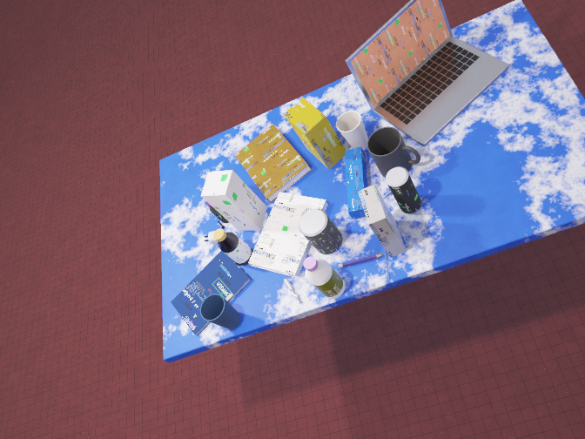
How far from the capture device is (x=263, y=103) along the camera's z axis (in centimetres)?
270.2

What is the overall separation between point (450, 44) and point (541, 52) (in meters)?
0.24

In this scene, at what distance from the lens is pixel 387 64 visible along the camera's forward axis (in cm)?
145.3

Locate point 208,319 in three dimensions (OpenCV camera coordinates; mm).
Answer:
(-202, 240, 1332)

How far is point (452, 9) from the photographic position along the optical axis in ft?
8.10

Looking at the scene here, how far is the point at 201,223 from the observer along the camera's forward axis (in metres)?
1.60

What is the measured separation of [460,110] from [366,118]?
25.8cm

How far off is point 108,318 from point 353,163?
1.54m

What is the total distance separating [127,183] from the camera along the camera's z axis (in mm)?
2848

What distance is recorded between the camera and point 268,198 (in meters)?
1.51

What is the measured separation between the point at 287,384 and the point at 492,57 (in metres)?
1.25

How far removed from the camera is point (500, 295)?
5.851 ft

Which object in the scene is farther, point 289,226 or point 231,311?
point 289,226

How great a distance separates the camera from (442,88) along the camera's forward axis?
1445 millimetres

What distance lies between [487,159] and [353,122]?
355 millimetres

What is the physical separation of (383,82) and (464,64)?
217mm

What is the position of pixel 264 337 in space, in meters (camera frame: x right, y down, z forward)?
(-0.107, 0.444, 2.082)

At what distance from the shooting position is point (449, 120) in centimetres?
139.1

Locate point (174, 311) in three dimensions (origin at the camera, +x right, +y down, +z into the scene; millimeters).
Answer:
(-316, 246, 1488)
